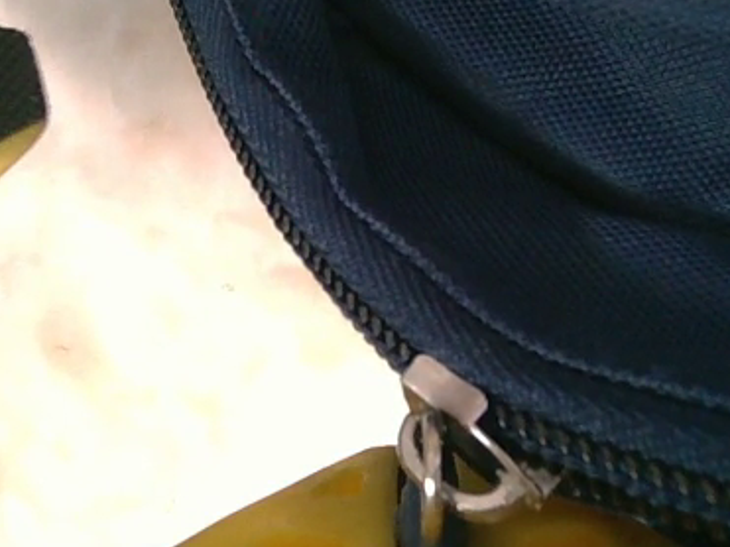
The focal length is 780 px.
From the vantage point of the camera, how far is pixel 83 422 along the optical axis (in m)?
0.189

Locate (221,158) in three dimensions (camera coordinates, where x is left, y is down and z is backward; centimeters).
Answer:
(3.2, -2.6, -17.6)

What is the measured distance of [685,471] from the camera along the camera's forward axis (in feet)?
0.266

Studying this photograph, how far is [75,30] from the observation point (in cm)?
19.3

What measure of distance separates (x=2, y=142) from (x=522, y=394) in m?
0.072

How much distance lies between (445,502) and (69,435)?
138 millimetres

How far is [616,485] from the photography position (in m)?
0.083

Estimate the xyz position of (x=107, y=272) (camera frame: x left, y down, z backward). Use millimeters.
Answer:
(60, -1, -188)

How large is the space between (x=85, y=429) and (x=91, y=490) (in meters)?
0.014

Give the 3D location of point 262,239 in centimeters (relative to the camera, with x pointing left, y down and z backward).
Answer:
(2.2, -0.8, -17.2)

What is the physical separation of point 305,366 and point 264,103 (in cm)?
7.1

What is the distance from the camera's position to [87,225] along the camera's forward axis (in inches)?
7.49

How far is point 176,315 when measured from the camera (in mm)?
180

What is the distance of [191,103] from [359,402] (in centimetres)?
7.8

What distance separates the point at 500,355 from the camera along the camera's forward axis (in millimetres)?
89

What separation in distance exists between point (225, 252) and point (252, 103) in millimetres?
68

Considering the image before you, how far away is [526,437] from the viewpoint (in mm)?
84

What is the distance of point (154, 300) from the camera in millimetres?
182
